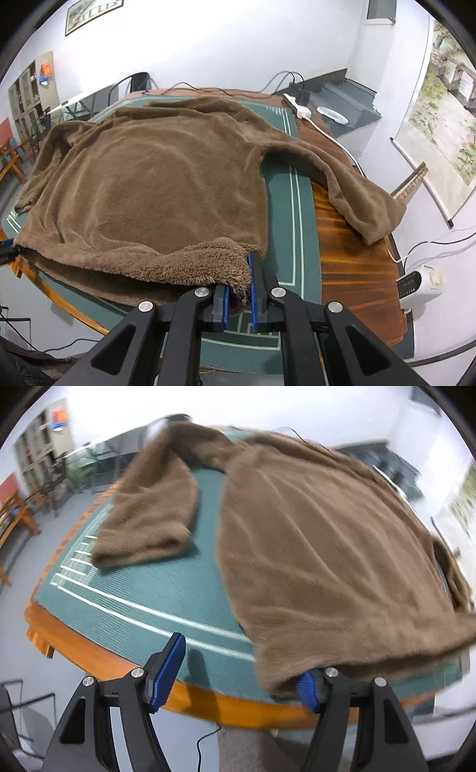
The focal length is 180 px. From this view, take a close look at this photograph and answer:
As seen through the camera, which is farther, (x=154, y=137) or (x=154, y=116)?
(x=154, y=116)

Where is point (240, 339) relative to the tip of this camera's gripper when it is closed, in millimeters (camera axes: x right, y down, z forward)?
(-2, 97, 22)

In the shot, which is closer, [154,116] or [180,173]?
[180,173]

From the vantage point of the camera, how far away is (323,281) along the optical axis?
21.1 centimetres

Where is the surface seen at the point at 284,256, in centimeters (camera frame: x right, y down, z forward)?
(5.6, 6.2, 22.4)

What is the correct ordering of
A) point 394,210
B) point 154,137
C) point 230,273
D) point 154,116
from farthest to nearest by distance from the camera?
point 154,116
point 154,137
point 394,210
point 230,273

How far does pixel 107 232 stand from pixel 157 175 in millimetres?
126

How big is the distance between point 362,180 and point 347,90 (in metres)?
1.971

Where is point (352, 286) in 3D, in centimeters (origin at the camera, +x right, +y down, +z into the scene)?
(15.6, 11.0, 20.6)

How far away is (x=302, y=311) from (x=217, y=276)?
4.9cm

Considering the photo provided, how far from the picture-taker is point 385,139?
996 millimetres

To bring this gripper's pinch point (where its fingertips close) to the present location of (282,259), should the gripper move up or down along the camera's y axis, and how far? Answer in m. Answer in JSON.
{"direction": "down", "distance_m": 0.028}

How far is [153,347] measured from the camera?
5.0 cm

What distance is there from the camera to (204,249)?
109 mm

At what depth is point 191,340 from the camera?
50 mm

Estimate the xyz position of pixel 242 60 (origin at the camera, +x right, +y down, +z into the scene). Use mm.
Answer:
(21, -1574, 1493)

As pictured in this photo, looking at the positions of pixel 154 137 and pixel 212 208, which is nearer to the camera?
pixel 212 208

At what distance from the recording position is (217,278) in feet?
0.308

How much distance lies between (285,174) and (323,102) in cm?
178.8

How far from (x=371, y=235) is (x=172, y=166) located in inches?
13.74

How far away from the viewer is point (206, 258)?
0.104 metres

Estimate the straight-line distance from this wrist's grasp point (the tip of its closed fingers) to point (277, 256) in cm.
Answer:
10.8

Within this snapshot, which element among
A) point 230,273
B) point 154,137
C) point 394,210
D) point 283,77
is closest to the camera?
point 230,273

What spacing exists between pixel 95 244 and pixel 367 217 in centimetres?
40.7

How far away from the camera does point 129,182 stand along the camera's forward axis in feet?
0.864

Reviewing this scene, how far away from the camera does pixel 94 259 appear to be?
11.2cm

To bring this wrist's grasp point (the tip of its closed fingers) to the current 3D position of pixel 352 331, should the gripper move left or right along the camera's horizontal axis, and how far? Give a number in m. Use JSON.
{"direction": "right", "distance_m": 0.043}
